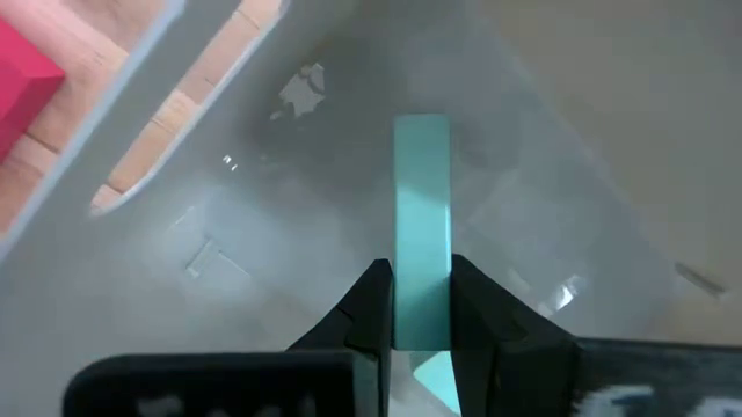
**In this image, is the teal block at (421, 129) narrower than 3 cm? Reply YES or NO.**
YES

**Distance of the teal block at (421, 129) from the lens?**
roughly 9.9 cm

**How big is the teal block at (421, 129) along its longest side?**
roughly 5.9 cm

